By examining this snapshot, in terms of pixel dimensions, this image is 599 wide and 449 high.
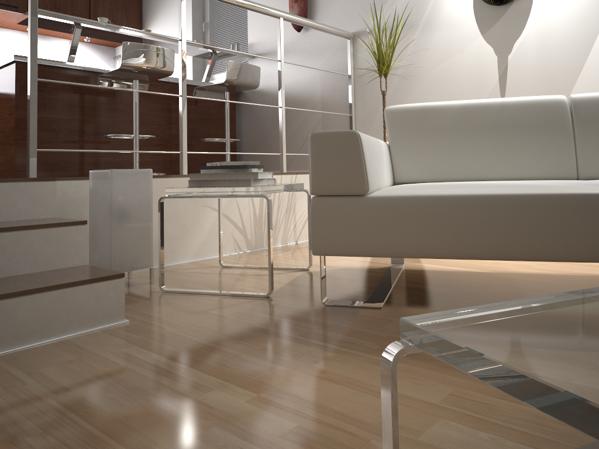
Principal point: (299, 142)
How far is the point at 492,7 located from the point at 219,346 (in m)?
2.68

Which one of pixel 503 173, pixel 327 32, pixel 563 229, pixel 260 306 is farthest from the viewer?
pixel 327 32

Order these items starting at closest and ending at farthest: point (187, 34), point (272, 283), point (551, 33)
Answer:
point (272, 283) → point (551, 33) → point (187, 34)

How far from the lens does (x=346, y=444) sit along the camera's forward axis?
0.84m

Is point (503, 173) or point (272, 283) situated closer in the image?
point (272, 283)

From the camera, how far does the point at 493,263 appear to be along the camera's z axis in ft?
7.93

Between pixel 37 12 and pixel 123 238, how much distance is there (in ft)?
3.37

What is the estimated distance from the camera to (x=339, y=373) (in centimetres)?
114

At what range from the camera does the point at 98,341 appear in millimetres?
1397

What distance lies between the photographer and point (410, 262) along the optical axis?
2.50 m

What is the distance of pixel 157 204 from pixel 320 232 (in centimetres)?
122

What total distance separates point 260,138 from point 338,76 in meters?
0.98

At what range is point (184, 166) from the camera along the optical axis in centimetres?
268

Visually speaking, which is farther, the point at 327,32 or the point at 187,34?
the point at 187,34

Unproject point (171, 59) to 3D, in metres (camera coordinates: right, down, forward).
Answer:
(-0.86, -0.55, 3.44)

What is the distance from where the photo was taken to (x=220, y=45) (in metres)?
5.15

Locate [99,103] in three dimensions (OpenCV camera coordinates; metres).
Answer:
(-1.44, -0.28, 3.68)

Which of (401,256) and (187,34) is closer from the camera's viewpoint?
(401,256)

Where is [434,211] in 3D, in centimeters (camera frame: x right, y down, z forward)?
(39, 20, 149)

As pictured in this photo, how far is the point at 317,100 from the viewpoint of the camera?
13.4 feet

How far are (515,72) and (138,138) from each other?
2.43 metres

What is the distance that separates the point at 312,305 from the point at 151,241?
0.80 m

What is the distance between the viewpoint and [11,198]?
1.82m
